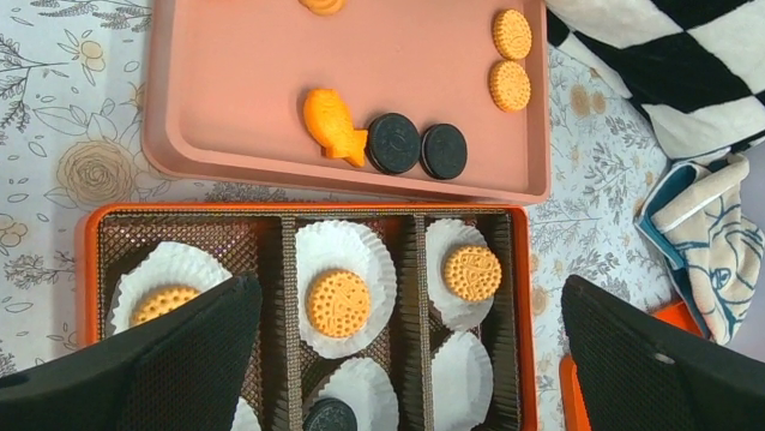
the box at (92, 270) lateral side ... Left.
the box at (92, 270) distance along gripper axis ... 5.9 centimetres.
